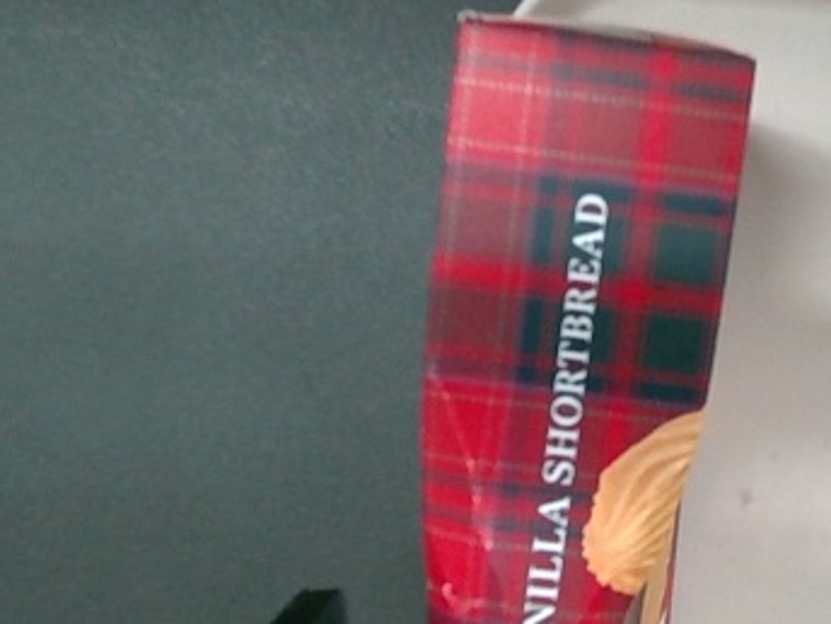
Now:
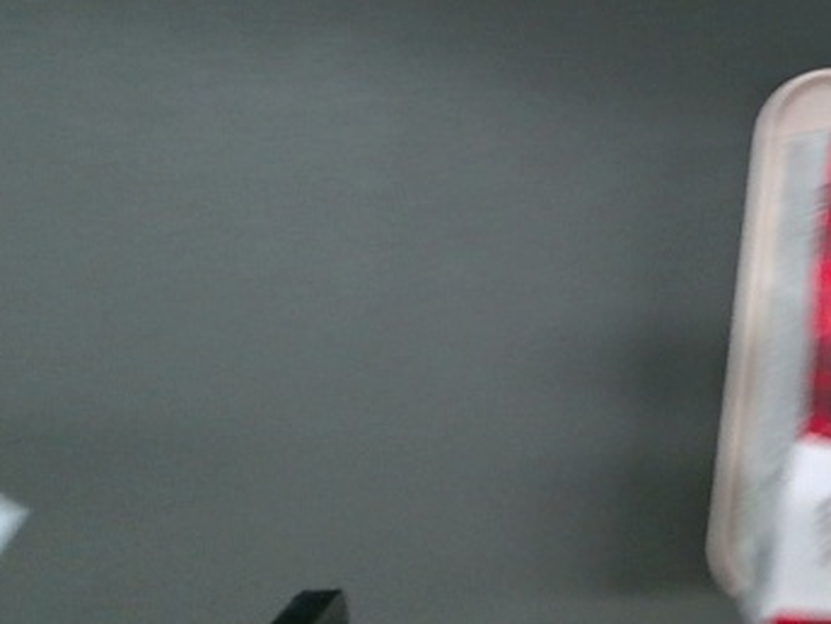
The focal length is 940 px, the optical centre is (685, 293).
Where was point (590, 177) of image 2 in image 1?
[159, 180]
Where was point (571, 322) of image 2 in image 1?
[135, 469]
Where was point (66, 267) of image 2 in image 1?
out of view
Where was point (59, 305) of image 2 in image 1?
out of view
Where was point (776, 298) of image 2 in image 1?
hidden
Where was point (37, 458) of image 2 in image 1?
out of view
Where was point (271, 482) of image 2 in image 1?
out of view
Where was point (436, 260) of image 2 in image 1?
out of view
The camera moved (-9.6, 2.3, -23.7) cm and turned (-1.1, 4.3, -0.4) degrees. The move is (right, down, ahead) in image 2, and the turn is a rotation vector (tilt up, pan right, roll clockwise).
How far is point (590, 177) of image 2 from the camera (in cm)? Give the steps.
In image 1: (159, 180)
Lens distortion: small
With the camera's turn undone = (159, 180) rotated by (1.1, -4.3, 0.4) degrees = (61, 152)
Disparity in x = 61 - 590 = -529 px
Pixels from centre = 61 - 685 = -624 px
Depth = (focal length * move right - pixels from centre * move ahead) / disparity = (940 * (-9.6) - (-624) * (-23.7)) / (-529) = (-9024 - 14788.8) / (-529) = -23812.8 / (-529) = 45.0 cm
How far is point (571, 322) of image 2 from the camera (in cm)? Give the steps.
In image 1: (135, 469)
Lens distortion: small
With the camera's turn undone = (135, 469) rotated by (1.1, -4.3, 0.4) degrees = (37, 454)
Disparity in x = 37 - 571 = -534 px
Pixels from centre = 37 - 685 = -648 px
Depth = (focal length * move right - pixels from centre * move ahead) / disparity = (940 * (-9.6) - (-648) * (-23.7)) / (-534) = (-9024 - 15357.6) / (-534) = -24381.6 / (-534) = 45.7 cm
